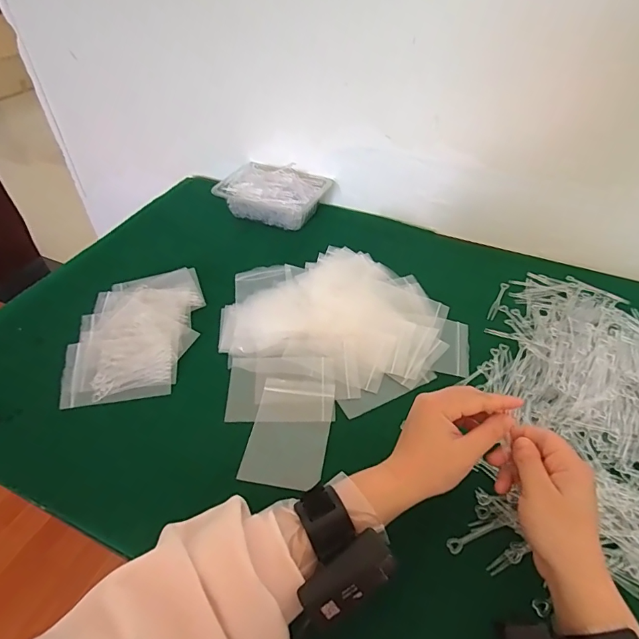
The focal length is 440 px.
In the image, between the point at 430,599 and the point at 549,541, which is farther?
the point at 430,599

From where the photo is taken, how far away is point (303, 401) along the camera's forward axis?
495 millimetres

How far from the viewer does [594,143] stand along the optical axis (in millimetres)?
577

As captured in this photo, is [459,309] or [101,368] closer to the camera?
[101,368]

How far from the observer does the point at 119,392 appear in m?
0.505

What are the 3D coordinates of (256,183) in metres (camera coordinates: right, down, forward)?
(-0.106, -0.228, 0.743)

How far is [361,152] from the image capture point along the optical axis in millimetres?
711

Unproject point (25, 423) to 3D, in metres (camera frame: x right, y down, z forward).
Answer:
(-0.321, 0.114, 0.483)

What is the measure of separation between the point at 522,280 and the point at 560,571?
0.423 meters

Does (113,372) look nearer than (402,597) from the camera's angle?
No

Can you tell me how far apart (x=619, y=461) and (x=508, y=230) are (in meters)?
0.363

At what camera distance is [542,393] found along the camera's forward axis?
49.5cm

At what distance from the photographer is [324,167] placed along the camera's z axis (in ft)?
2.501

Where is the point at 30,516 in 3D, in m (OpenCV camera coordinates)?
(-0.714, 0.486, 1.093)

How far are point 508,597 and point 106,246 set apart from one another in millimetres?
660

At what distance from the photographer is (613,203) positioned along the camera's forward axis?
0.592 m

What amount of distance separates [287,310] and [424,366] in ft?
0.612

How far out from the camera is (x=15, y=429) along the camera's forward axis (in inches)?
18.85

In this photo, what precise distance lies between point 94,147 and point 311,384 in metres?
0.874

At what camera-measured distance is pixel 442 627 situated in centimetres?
36.2

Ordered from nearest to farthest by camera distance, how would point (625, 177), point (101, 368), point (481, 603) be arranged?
point (481, 603), point (101, 368), point (625, 177)

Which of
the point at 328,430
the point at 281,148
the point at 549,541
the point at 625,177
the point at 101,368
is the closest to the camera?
the point at 549,541

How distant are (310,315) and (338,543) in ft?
0.956
